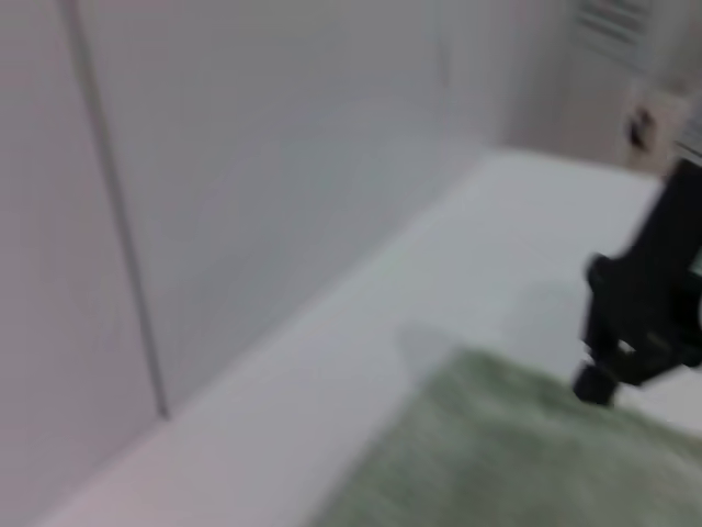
Q1. Please identify which of the towel @ (517, 451) and the white wall @ (274, 165) is nearest the camera.
A1. The towel.

Q2. farther from camera: point (542, 343) than point (616, 32)?
A2. No.

Q3. is point (483, 129) behind point (416, 247) depth-wise
A3. Yes.

